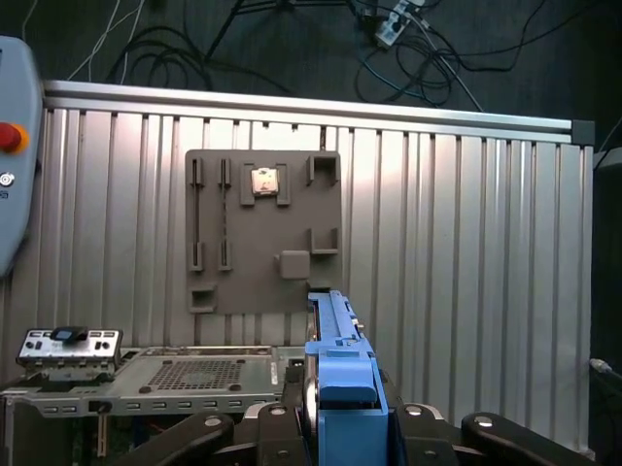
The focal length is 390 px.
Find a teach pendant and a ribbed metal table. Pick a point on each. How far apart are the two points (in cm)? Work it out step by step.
Teach pendant: pixel (16, 147), depth ≈ 45.5 cm
Ribbed metal table: pixel (466, 243), depth ≈ 55.6 cm
Offset in the image plane ≈ 59.1 cm
Depth offset = 55.6 - 45.5 = 10.1 cm
Distance = √(offset in the image plane² + depth offset²) = √(59.1² + 10.1²) = 60.0 cm
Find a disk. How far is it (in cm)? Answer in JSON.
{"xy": [335, 341], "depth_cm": 14.2}
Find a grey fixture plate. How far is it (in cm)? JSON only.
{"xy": [263, 233], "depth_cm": 51.3}
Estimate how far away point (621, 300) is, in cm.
151.3
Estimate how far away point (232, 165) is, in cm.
50.6
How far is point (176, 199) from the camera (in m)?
0.512
